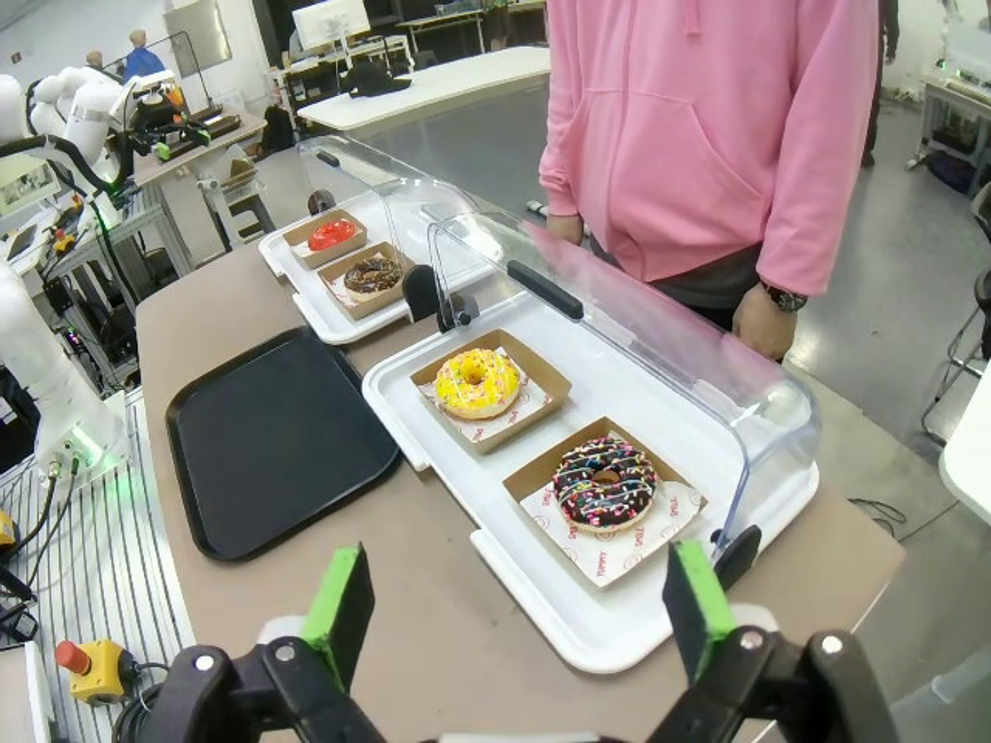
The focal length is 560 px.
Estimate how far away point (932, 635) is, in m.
0.930
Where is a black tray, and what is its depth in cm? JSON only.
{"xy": [276, 437], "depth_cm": 69.0}
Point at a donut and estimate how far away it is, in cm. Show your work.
Location: (604, 480)
Endpoints: (561, 507), (650, 463)
Apparent span = sqrt((650 - 561)**2 + (507 - 463)**2) = 99 px
Actual span ~ 8.9 cm
Depth = focal length * actual span / apparent span = 560 * 8.9 / 99 = 50.3 cm
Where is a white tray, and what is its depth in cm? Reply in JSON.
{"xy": [604, 630], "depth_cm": 41.1}
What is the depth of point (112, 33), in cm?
367.8
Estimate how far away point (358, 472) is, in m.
0.602
